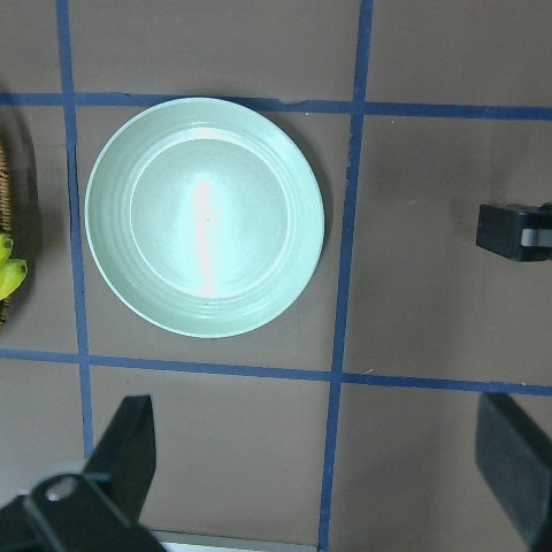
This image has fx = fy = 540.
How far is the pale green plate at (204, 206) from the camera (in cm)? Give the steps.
True size ≈ 19.7 cm
Edges: (204, 98), (204, 336)
Apparent size = 336 - 98 = 238 px
Distance from the camera = focal length × true size / apparent size = 540 × 19.7 / 238 = 44.7 cm
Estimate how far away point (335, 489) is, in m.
0.526
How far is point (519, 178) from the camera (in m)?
0.432
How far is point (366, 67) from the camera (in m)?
0.419
